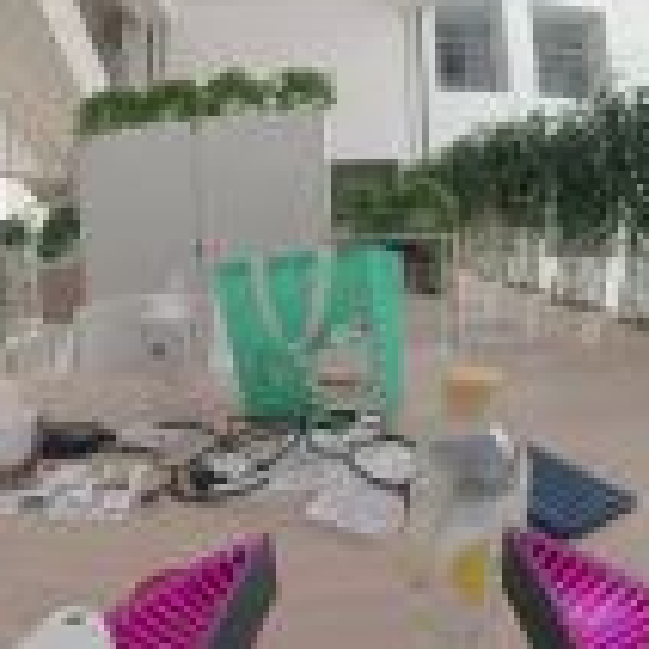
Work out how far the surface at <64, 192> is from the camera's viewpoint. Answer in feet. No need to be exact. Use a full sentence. The surface at <64, 192> has a depth from the camera of 22 feet.
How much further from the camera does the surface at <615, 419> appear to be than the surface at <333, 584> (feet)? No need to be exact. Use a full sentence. Behind the surface at <333, 584>, at a greater camera distance, sits the surface at <615, 419>, by 1 foot.
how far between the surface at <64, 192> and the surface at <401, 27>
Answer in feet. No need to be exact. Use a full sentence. The direct distance between the surface at <64, 192> and the surface at <401, 27> works out to 19 feet.
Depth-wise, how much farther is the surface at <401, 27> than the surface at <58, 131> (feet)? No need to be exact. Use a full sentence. The front-to-back separation from the surface at <58, 131> back to the surface at <401, 27> is 5 feet.
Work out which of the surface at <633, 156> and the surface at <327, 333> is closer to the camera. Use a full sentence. In the depth comparison of the surface at <633, 156> and the surface at <327, 333>, the closer one is the surface at <327, 333>.
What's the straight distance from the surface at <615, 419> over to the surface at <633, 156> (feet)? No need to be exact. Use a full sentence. The surface at <615, 419> and the surface at <633, 156> sit about 9 feet from each other.
